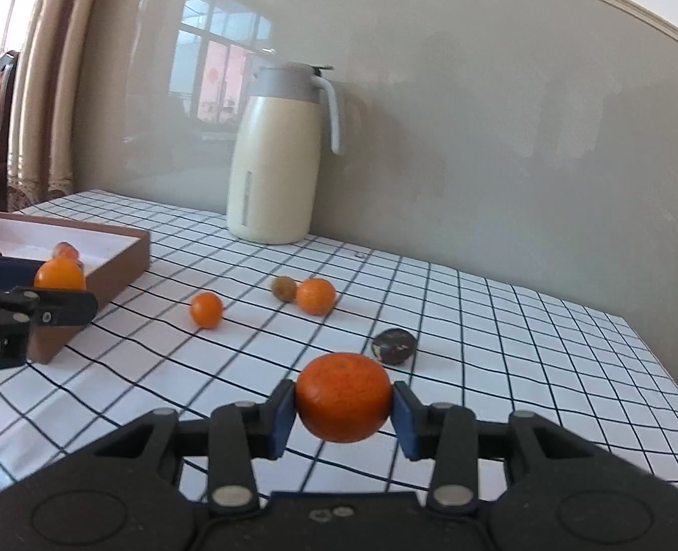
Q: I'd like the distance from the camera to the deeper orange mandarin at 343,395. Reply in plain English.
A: Close to 12.8 cm.
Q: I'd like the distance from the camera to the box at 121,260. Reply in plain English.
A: Close to 34.6 cm.
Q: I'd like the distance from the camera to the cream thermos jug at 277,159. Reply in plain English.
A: Close to 51.1 cm.
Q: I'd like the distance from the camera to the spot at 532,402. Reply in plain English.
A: Close to 29.3 cm.
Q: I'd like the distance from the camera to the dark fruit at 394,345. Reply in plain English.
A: Close to 31.1 cm.
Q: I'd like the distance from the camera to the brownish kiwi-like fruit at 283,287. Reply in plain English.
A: Close to 39.2 cm.
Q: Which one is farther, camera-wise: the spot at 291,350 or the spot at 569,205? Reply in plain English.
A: The spot at 569,205 is further away.
